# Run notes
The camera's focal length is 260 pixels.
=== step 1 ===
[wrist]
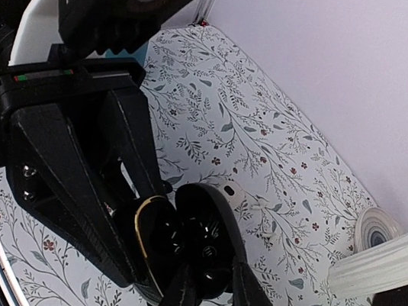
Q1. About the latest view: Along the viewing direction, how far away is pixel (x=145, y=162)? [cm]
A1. 11.3

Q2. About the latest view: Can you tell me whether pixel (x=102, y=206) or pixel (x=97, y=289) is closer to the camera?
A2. pixel (x=102, y=206)

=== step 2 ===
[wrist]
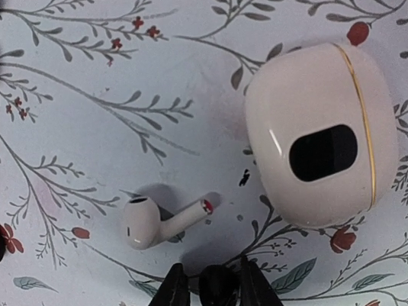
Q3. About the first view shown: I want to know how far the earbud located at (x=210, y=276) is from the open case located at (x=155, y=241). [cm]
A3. 2.4

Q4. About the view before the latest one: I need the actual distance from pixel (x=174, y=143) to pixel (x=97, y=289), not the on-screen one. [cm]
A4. 27.5

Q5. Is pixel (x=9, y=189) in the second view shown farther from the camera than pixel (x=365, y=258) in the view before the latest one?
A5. No

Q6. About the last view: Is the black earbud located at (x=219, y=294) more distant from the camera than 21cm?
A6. No

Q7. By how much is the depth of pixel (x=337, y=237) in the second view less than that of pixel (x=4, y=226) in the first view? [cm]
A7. 19.0

